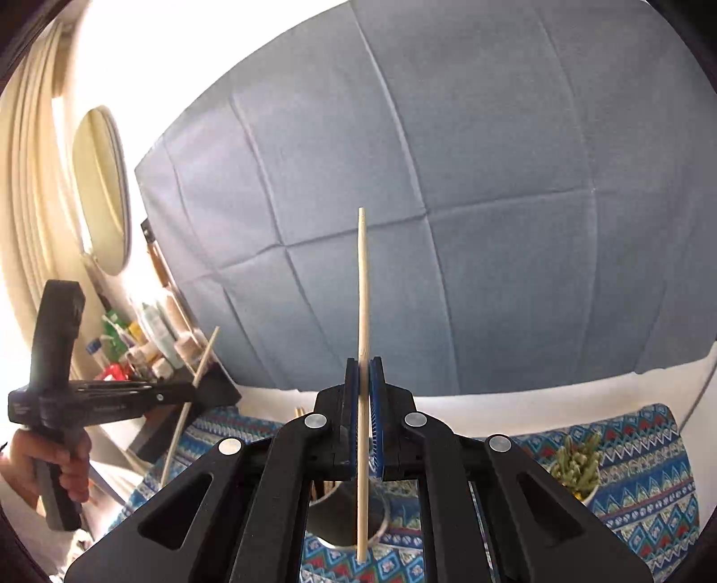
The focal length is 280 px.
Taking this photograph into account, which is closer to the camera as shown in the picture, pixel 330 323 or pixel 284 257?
pixel 284 257

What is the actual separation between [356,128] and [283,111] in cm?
10.8

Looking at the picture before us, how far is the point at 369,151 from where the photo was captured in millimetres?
292

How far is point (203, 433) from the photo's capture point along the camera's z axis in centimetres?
52.3

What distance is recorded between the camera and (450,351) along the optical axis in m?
0.386

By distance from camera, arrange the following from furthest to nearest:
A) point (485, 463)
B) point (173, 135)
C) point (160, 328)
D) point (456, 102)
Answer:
point (160, 328) > point (173, 135) > point (456, 102) > point (485, 463)

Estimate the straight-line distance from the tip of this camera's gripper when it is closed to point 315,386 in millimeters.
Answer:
458

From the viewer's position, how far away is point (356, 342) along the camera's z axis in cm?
44.4

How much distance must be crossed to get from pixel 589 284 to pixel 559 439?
0.227 m

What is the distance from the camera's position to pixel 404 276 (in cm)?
35.2

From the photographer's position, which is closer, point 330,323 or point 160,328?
point 330,323

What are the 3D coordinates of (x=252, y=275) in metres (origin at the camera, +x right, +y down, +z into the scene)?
(-0.179, -0.039, 0.451)

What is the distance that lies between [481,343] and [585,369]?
19.8cm

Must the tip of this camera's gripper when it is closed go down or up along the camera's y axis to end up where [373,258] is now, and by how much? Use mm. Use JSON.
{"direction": "up", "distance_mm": 89}

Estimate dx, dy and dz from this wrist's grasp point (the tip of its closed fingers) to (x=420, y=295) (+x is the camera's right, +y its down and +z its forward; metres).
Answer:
(0.084, -0.040, 0.229)

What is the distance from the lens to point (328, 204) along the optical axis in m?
0.341

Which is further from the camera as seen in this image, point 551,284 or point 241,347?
point 241,347

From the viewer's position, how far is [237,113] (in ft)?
1.033

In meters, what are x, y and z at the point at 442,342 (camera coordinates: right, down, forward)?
(0.124, 0.064, 0.384)

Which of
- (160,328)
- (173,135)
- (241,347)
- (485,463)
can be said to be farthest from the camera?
(160,328)

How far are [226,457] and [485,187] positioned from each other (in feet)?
1.042

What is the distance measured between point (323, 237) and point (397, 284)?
0.117m

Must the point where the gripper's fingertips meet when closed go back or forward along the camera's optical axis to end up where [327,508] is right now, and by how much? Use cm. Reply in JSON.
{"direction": "forward", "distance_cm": 6.8}

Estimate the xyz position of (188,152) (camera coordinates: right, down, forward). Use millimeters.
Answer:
(-299, -260, 376)

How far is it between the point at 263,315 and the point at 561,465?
0.528m

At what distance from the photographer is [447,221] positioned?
0.299 m

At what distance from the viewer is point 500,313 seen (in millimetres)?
329
